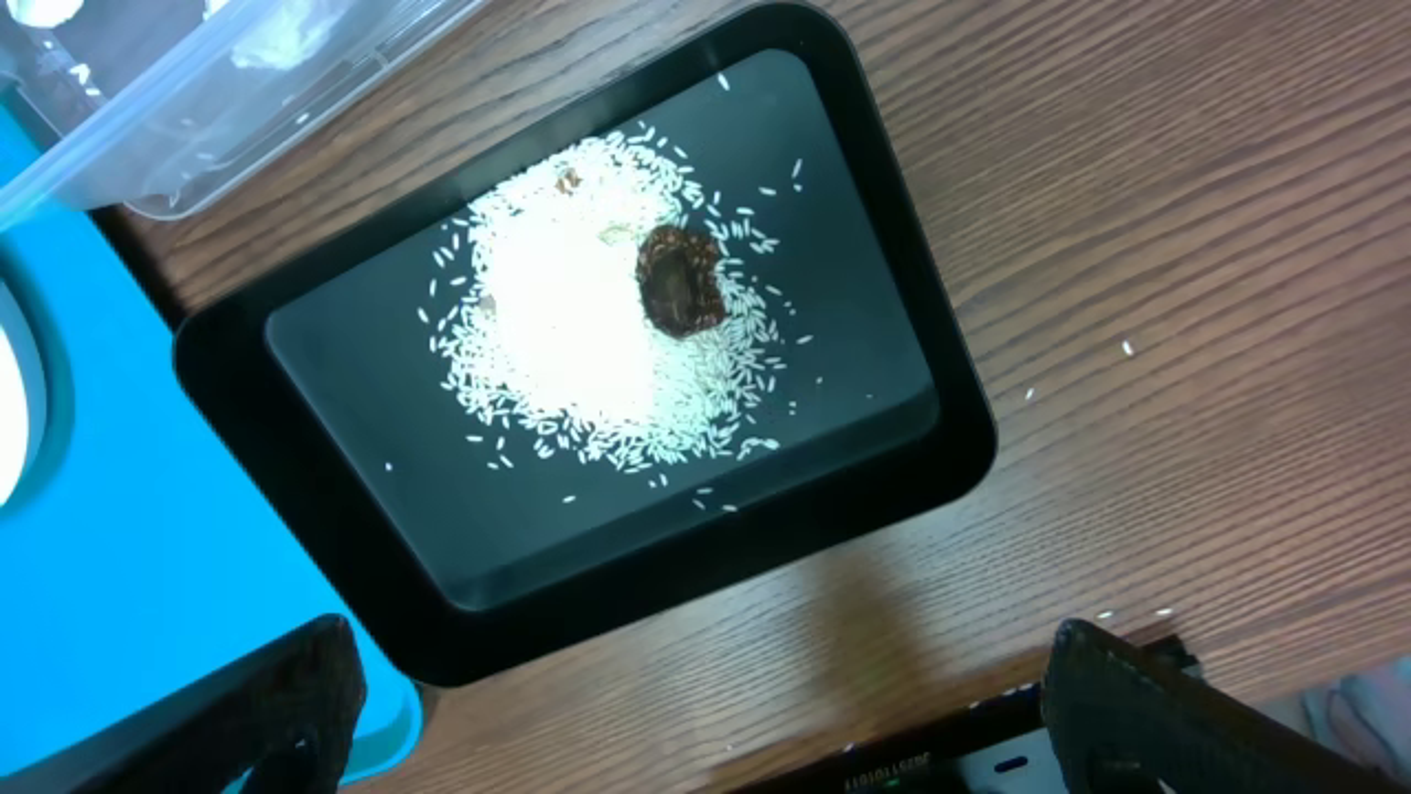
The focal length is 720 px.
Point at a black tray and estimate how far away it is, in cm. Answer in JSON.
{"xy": [481, 576], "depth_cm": 34.2}
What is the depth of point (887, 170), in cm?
25.5
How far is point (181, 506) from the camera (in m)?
0.33
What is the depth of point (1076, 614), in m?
0.34
